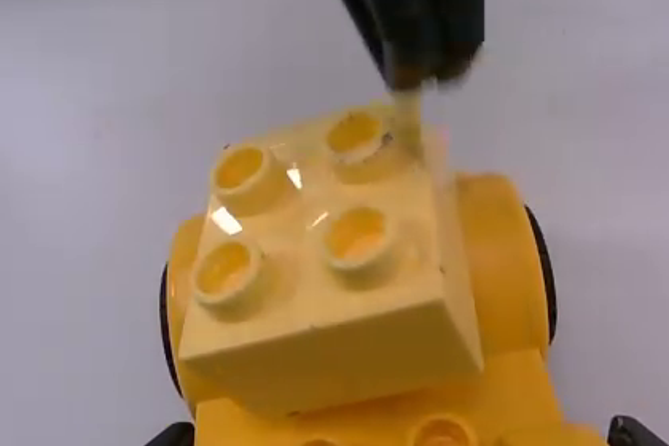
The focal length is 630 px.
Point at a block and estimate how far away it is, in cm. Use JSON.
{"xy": [333, 300], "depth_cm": 7.2}
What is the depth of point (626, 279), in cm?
12.3
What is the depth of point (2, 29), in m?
0.22
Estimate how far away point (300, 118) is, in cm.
16.6
